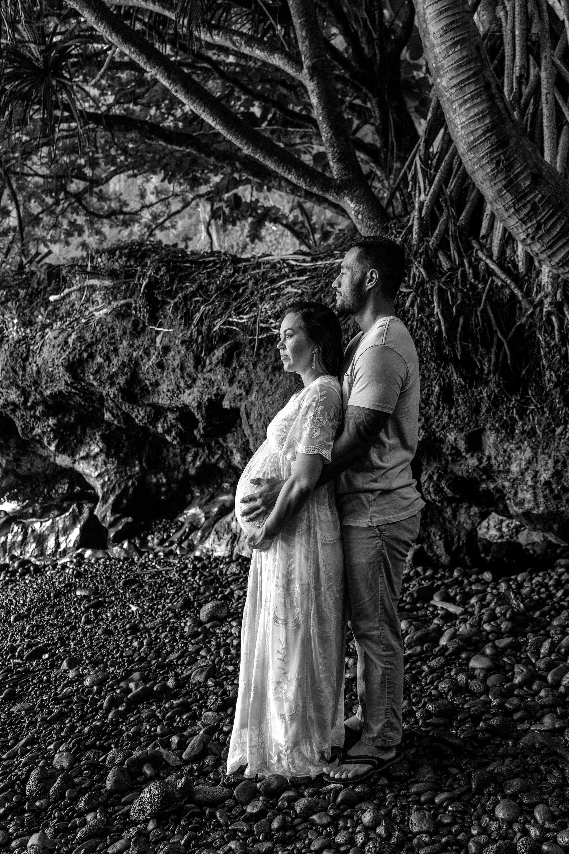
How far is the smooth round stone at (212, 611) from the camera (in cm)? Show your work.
Edges: (199, 612), (229, 612)
Actual size ≈ 18.7 cm
Apparent size = 229 - 199 = 30 px
Focal length ≈ 720 px
Distance from the camera = focal length · actual size / apparent size = 720 · 18.7 / 30 = 448.8 cm
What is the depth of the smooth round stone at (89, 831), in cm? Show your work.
Edges: (75, 838), (107, 827)
Actual size ≈ 12.6 cm
Apparent size = √((107 - 75)² + (838 - 827)²) = 34 px
Distance from the camera = focal length · actual size / apparent size = 720 · 12.6 / 34 = 266.8 cm
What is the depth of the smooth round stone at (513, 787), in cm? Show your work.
Edges: (502, 786), (528, 786)
Actual size ≈ 9.3 cm
Apparent size = 528 - 502 = 26 px
Distance from the camera = focal length · actual size / apparent size = 720 · 9.3 / 26 = 257.5 cm
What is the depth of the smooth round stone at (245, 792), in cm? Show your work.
Edges: (255, 783), (237, 801)
Actual size ≈ 9.7 cm
Apparent size = √((255 - 237)² + (801 - 783)²) = 25 px
Distance from the camera = focal length · actual size / apparent size = 720 · 9.7 / 25 = 279.4 cm
